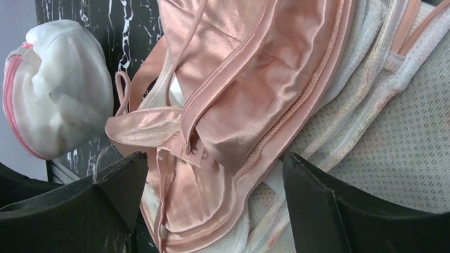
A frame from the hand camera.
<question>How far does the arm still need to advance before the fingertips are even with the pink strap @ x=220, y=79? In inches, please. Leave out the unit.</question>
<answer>2.0</answer>
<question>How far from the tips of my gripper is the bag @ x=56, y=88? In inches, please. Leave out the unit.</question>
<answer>9.6</answer>
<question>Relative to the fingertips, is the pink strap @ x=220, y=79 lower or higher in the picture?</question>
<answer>higher</answer>
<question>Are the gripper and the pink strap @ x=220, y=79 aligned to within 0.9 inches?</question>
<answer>yes</answer>
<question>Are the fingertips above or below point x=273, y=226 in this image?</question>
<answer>above</answer>
